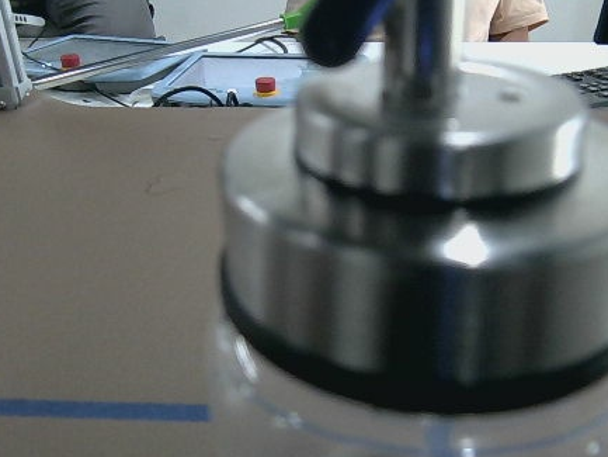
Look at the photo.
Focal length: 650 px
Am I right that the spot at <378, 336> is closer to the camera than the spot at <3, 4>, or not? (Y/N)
Y

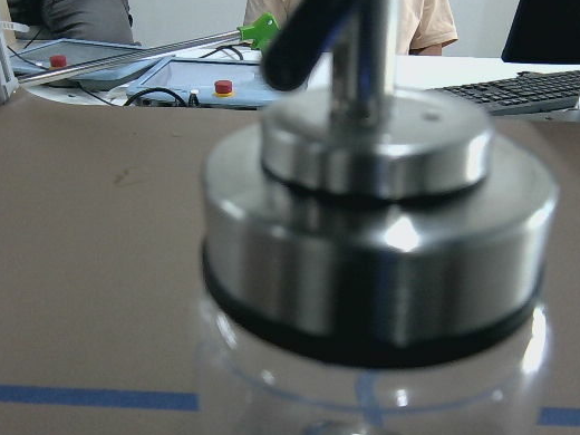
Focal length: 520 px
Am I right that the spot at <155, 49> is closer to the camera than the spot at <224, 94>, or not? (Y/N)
N

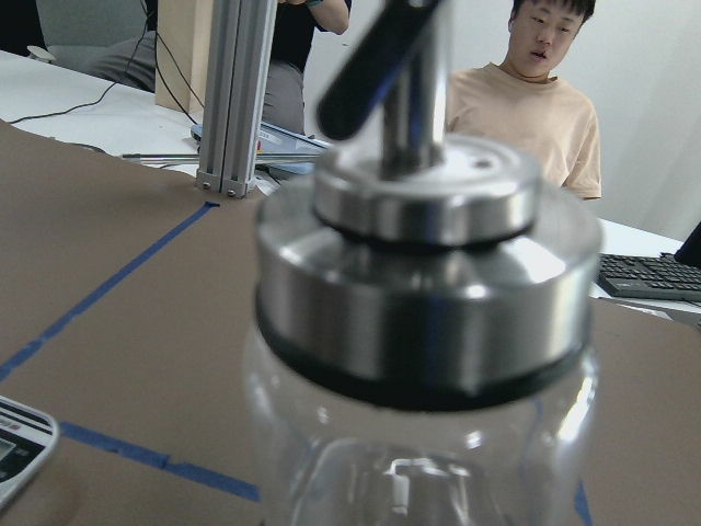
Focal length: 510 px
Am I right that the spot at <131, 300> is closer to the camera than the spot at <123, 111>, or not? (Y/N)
Y

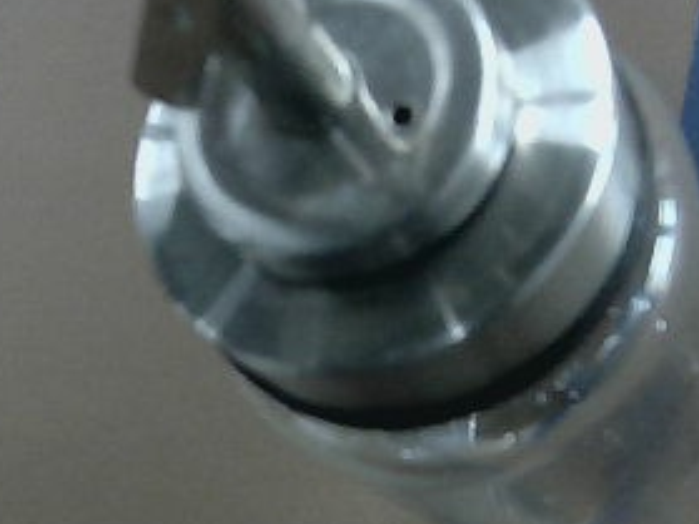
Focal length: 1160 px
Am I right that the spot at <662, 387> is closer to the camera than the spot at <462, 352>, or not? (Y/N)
N

